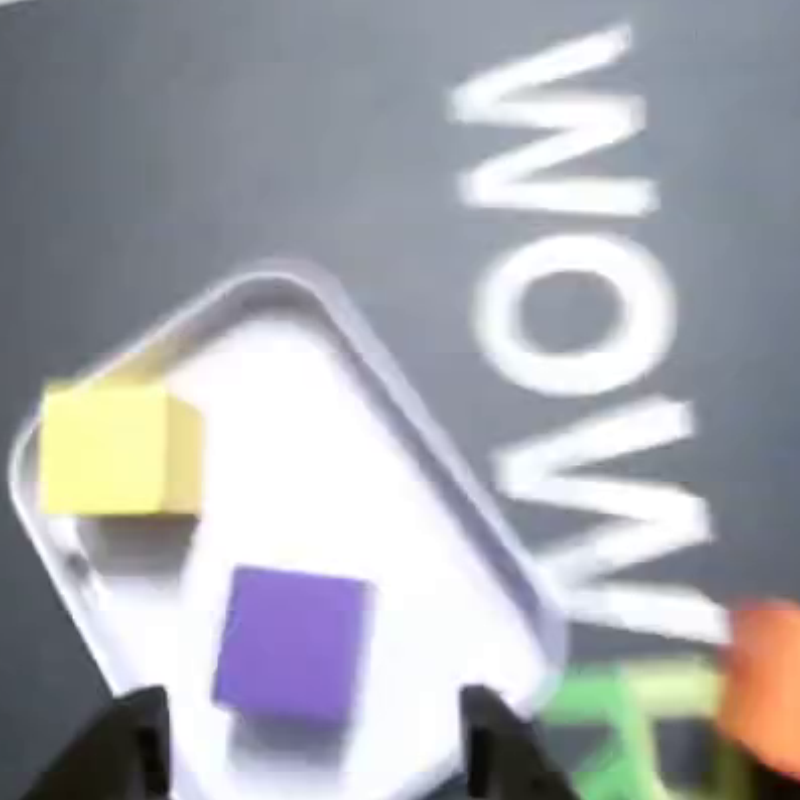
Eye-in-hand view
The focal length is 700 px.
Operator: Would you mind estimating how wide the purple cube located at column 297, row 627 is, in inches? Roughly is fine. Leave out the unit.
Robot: 1
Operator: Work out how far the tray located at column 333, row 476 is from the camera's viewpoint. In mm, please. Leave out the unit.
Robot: 168
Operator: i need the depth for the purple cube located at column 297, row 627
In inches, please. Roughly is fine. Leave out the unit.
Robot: 5
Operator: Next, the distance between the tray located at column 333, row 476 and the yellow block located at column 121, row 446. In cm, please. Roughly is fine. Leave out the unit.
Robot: 5
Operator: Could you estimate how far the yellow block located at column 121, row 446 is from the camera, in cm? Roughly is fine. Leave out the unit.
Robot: 15
